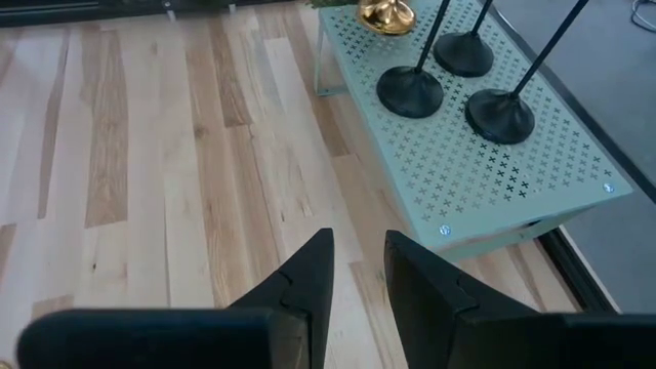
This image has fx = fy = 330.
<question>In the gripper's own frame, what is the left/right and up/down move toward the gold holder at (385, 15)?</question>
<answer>5.4 centimeters right and 10.4 centimeters up</answer>
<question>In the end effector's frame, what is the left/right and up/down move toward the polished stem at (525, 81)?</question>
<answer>16.5 centimeters right and 3.9 centimeters up</answer>
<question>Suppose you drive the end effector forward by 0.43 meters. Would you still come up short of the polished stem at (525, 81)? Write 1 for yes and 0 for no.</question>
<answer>0</answer>
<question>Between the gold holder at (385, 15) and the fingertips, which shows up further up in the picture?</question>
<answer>the gold holder at (385, 15)</answer>
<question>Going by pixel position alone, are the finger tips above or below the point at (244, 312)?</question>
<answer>above</answer>
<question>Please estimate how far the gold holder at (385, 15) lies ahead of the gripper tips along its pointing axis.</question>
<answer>~32.2 centimeters</answer>
